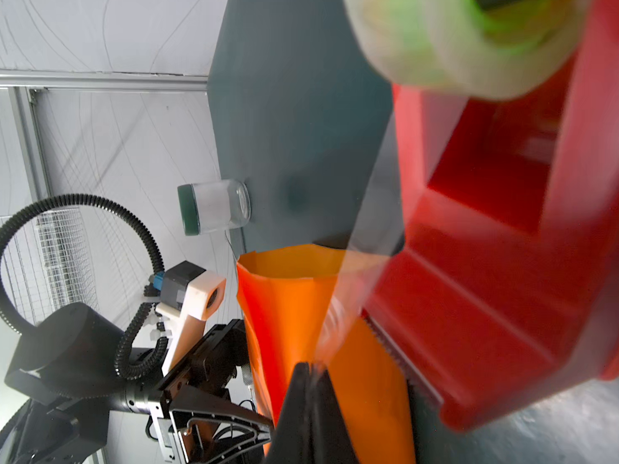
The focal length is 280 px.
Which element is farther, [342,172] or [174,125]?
[174,125]

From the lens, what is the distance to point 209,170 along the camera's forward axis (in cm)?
77.9

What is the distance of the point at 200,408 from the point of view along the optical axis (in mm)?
220

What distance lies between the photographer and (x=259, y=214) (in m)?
0.433

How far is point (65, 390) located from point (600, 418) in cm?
33.6

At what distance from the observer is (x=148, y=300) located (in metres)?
0.255

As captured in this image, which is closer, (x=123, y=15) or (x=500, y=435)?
(x=500, y=435)

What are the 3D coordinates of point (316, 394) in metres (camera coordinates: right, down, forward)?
(0.002, 0.041, 0.078)

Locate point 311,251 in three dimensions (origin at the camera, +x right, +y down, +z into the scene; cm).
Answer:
(0.1, 1.6, 25.2)

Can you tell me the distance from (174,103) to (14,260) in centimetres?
50.6

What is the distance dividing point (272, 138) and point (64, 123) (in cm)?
62.5

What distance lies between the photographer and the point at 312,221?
0.885ft

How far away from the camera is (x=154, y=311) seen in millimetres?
260

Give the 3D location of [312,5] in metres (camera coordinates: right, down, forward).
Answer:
(0.002, -0.170, 0.220)

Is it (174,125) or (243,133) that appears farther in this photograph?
(174,125)

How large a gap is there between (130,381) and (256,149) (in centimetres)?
29.6

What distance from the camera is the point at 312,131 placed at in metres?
0.246

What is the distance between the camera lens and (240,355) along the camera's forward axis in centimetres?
29.0

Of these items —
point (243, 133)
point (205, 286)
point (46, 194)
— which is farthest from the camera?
point (46, 194)

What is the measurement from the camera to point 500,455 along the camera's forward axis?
0.134 metres

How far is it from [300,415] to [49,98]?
2.850 feet

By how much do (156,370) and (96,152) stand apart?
636mm

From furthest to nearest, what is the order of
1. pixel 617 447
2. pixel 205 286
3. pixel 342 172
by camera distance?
1. pixel 205 286
2. pixel 342 172
3. pixel 617 447
